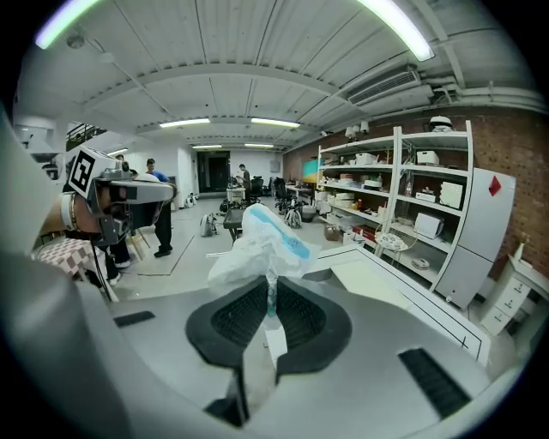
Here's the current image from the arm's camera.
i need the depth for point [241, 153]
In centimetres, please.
539.5 cm
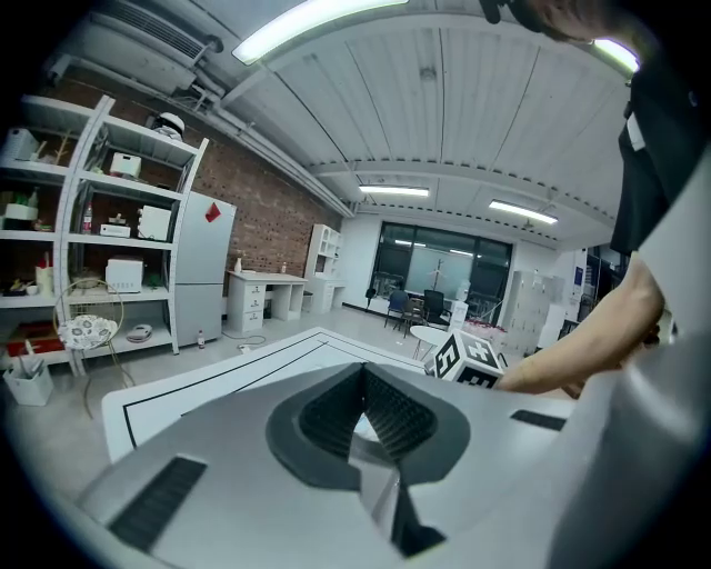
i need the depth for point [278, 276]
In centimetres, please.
266.7 cm
